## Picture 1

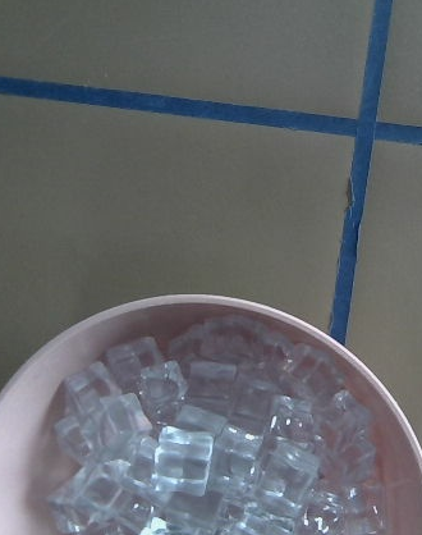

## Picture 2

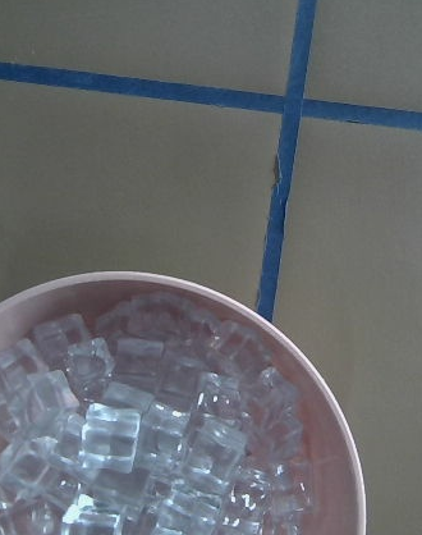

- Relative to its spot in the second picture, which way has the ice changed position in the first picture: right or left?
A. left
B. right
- B
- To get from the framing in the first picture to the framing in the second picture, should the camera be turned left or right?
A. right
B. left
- A
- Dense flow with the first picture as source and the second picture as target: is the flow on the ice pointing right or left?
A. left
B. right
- A
